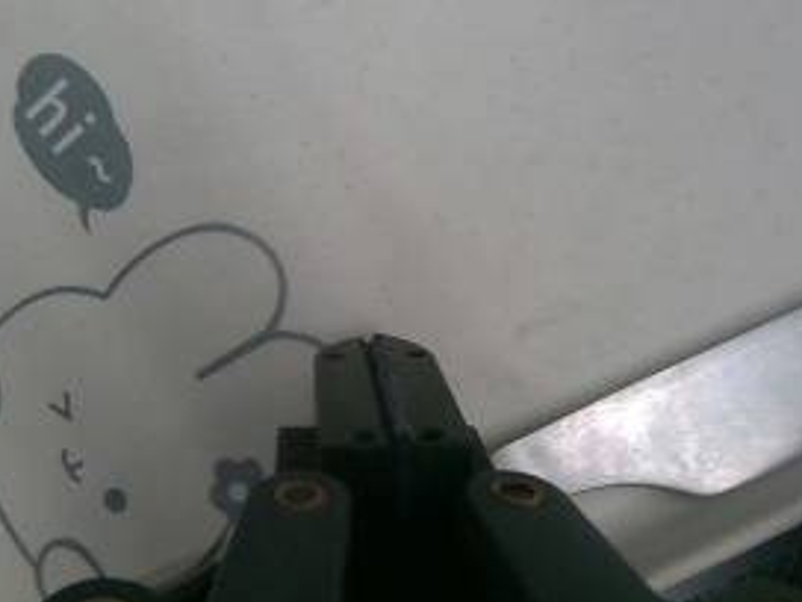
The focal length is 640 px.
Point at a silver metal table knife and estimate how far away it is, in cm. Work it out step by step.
Location: (788, 388)
Opposite edges: (711, 351), (764, 469)
Size in the image = √((764 - 711)² + (469 - 351)²) = 129 px
True size ≈ 2.1 cm
Distance from the camera = focal length · true size / size in the image = 640 · 2.1 / 129 = 10.4 cm
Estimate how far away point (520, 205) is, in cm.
10.9
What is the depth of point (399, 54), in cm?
11.1
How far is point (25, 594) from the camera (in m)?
0.124
